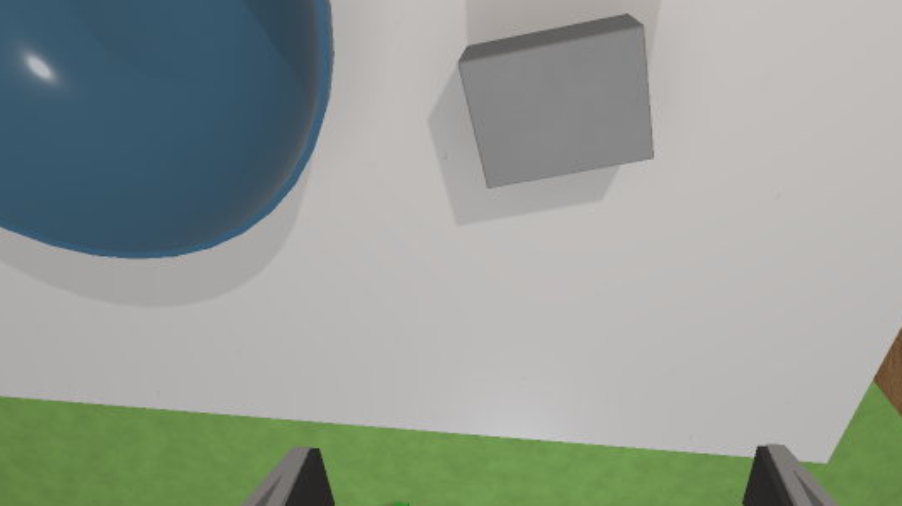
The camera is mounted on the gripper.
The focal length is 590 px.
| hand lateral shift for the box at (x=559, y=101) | right: 1 centimeter |
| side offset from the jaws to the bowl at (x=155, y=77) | left: 18 centimeters |
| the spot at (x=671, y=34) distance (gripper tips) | 24 centimeters |
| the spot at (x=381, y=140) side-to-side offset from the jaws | left: 8 centimeters |
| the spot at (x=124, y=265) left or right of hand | left |
